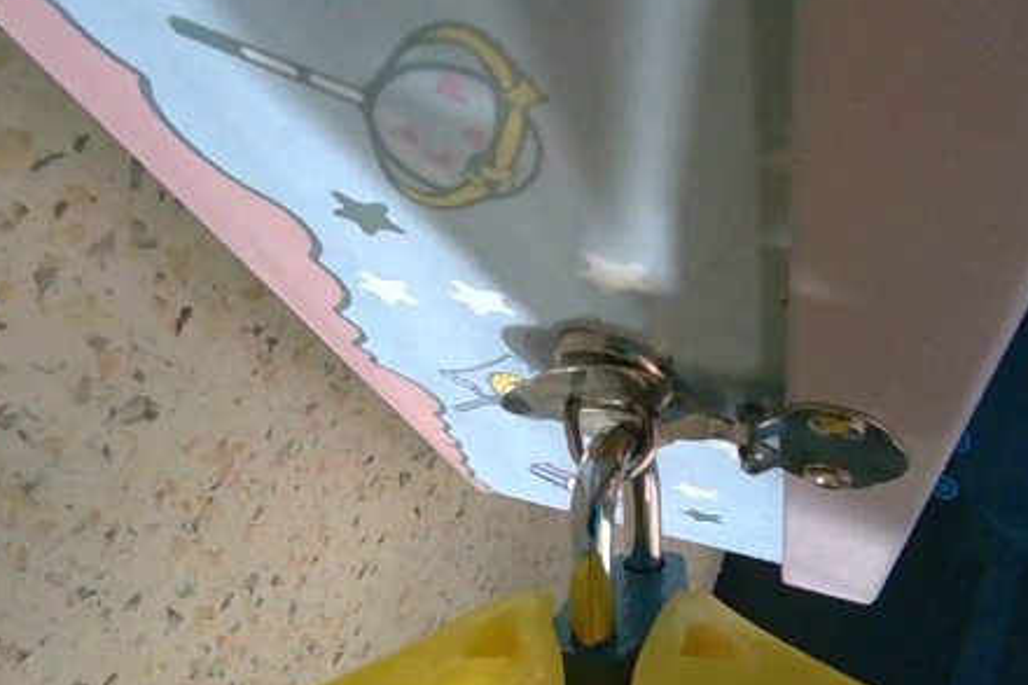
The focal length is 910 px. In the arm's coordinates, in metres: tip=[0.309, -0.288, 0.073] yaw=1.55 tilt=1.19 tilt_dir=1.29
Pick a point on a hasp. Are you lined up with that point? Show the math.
Hasp: pixel (608, 377)
Spot straight below the gripper: (145, 468)
Gap right in the image ≈ 0.016 m
Gap up in the image ≈ 0.023 m
Image right, in the arm's axes = (cos(yaw), sin(yaw)) = (cos(1.55), sin(1.55)) = (0.021, 1.000)
Image up, in the arm's axes = (-sin(yaw), cos(yaw)) = (-1.000, 0.021)
Move = gap right × image right + gap up × image up = 0.016 × (0.021, 1.000) + 0.023 × (-1.000, 0.021) = (-0.023, 0.016) m
New position = tip + move = (0.309, -0.288) + (-0.023, 0.016) = (0.286, -0.272) m
Distance to move = √((-0.023)² + 0.016²) = 0.028 m
Lined up (within 0.02 m)? 0.028 ≥ 0.02, so no
